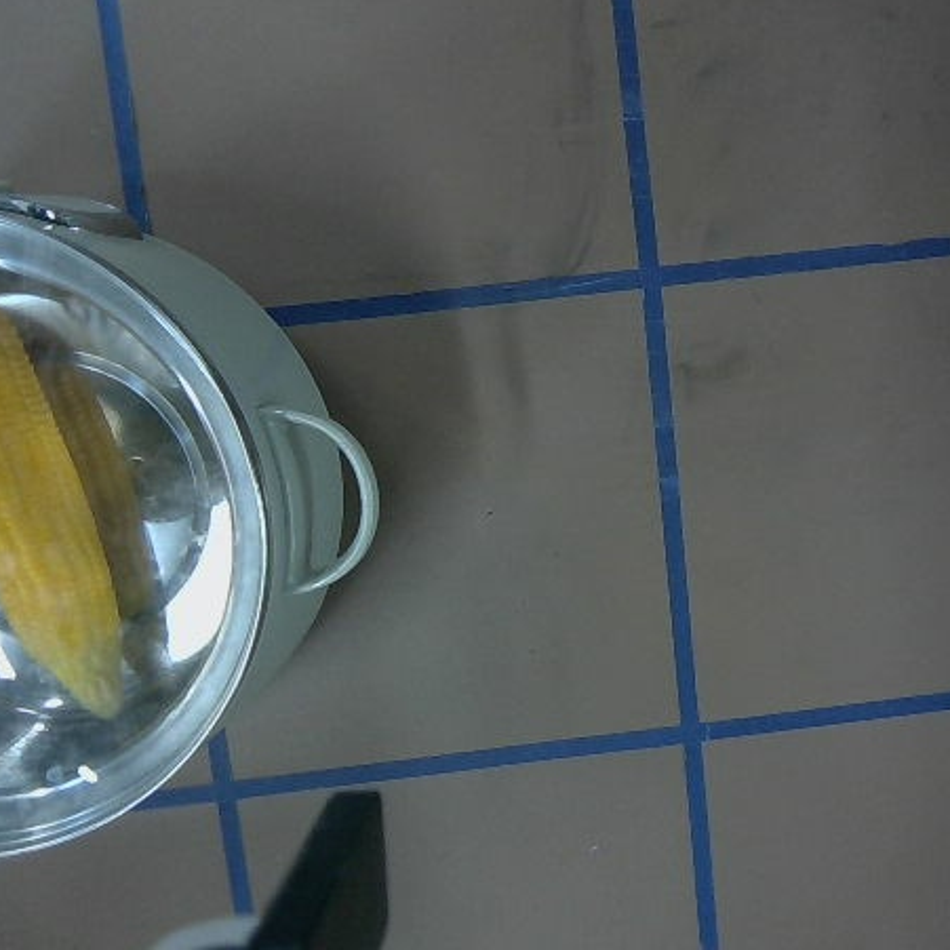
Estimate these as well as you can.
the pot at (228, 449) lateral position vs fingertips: Left by 15 cm.
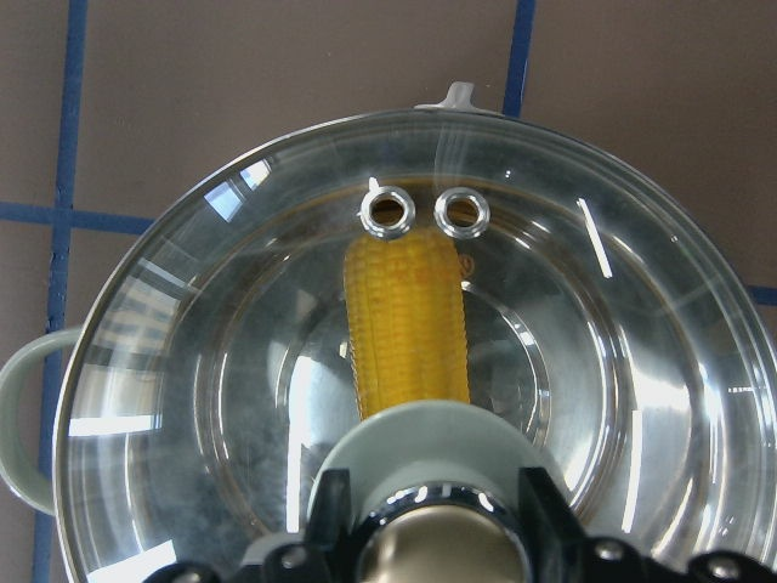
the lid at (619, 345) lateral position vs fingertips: Right by 9 cm.
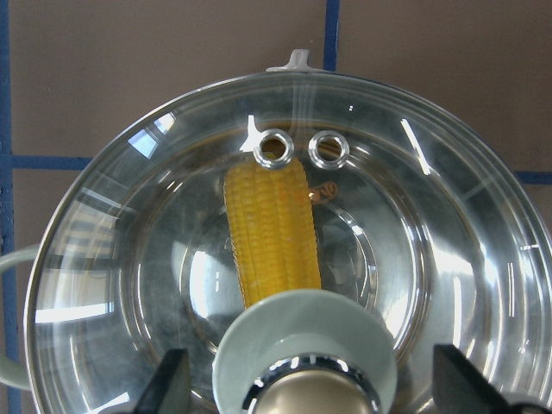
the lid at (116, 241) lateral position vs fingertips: Left by 9 cm.
